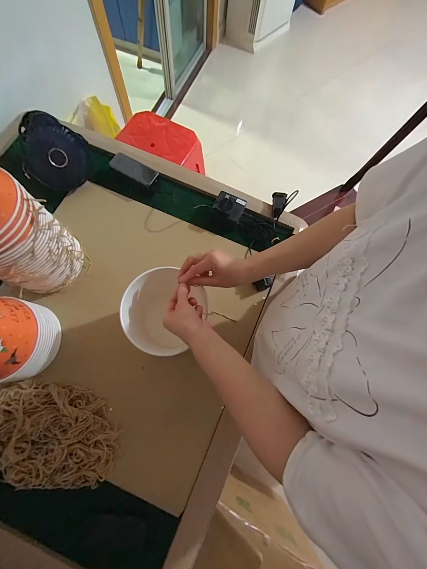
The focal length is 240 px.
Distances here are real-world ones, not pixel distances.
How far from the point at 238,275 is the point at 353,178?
1012 millimetres

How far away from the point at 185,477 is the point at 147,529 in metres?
0.114

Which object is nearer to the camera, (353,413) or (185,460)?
(353,413)

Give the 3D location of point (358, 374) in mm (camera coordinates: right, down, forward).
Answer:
(124, 77, 203)

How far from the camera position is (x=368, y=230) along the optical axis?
0.890 feet

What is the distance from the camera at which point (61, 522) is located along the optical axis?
41.7 centimetres

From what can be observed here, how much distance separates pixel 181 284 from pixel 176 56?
210.6cm

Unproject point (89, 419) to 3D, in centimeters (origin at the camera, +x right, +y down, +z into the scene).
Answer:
(-25.0, 27.4, 46.1)

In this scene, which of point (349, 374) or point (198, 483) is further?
point (198, 483)

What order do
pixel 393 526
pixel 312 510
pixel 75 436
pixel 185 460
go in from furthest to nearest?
pixel 185 460 → pixel 75 436 → pixel 312 510 → pixel 393 526

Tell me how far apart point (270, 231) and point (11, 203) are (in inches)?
21.04

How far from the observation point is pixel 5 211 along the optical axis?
13.94 inches

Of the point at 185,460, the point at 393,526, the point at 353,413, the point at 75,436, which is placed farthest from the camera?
the point at 185,460

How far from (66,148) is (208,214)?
0.400 meters

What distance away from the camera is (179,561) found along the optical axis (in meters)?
0.415

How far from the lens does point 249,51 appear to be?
2148 millimetres

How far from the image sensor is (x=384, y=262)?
0.764 feet

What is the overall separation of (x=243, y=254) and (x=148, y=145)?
0.638 metres

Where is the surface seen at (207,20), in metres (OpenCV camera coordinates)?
(-0.048, -2.007, 1.857)

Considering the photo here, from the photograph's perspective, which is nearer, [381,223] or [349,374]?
[349,374]

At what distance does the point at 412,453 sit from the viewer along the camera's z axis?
0.151 metres

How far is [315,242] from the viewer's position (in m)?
0.388

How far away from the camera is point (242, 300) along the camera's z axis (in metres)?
0.586
